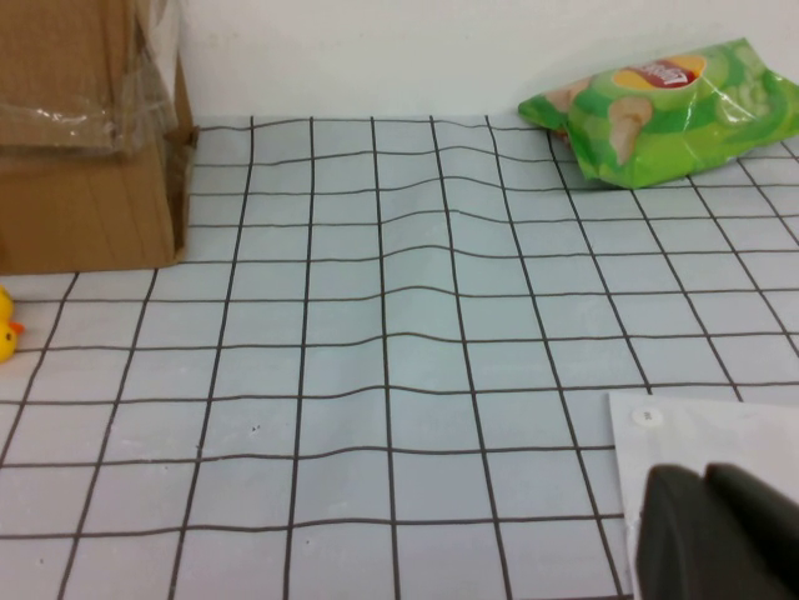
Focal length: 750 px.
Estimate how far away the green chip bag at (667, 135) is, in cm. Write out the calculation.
True span ≈ 9.0 cm
Opposite edges: (649, 62), (678, 176)
Span in pixels = √((678 - 649)² + (176 - 62)²) = 118 px
Depth = focal length · true span / span in pixels = 750 · 9.0 / 118 = 57.2 cm
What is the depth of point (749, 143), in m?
0.61
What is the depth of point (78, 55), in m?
0.38
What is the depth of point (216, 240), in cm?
53.9
